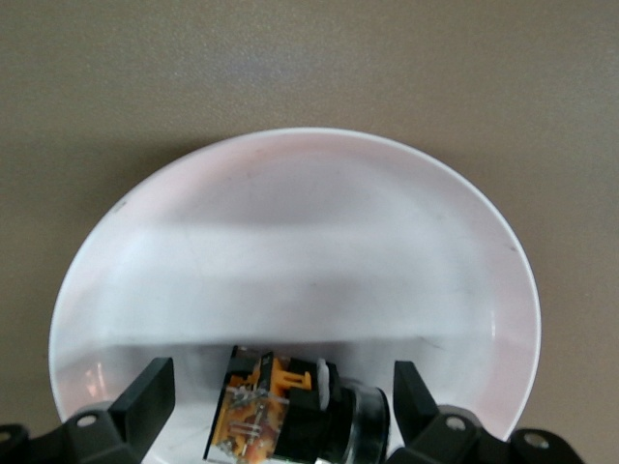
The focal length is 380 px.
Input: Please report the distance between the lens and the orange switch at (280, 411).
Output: approximately 133 mm
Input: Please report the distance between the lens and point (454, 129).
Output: approximately 141 mm
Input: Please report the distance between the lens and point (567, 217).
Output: approximately 156 mm
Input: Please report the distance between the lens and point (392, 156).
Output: approximately 124 mm
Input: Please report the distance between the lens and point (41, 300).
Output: approximately 143 mm
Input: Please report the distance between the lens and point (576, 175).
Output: approximately 152 mm
